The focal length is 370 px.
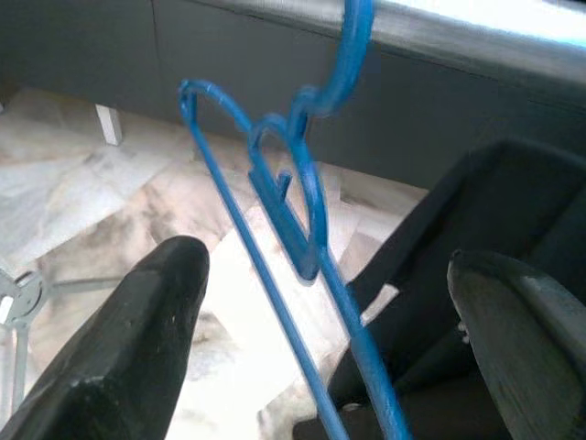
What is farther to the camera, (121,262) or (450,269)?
(121,262)

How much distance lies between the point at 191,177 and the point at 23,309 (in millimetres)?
627

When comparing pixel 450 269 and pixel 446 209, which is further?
pixel 446 209

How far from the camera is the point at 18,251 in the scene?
0.900 meters

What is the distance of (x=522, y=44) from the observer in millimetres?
94

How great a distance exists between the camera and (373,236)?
109.7cm

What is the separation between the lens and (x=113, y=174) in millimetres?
1082

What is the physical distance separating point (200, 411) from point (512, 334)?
0.817m

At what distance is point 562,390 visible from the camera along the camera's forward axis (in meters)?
0.060

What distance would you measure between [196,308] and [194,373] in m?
0.808

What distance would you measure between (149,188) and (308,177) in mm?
1029

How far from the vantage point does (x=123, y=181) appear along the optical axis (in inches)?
42.32

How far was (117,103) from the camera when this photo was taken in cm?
93.6

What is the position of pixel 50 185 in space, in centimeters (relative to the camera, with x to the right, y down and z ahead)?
(-66.3, -9.0, 102.1)

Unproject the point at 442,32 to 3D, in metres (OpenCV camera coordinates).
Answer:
(0.039, -0.048, 0.097)

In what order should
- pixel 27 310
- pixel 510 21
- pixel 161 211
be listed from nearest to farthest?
pixel 510 21 → pixel 27 310 → pixel 161 211

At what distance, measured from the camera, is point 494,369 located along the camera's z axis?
7.9 cm

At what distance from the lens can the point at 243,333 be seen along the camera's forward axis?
0.872 meters

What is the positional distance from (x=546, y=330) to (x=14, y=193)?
3.968ft

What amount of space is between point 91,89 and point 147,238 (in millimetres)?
393

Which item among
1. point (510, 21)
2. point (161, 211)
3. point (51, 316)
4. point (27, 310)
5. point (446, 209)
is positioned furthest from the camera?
point (161, 211)

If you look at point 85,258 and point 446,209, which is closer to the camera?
point 446,209

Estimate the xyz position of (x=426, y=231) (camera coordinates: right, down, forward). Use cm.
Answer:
(12.6, 1.2, 35.8)
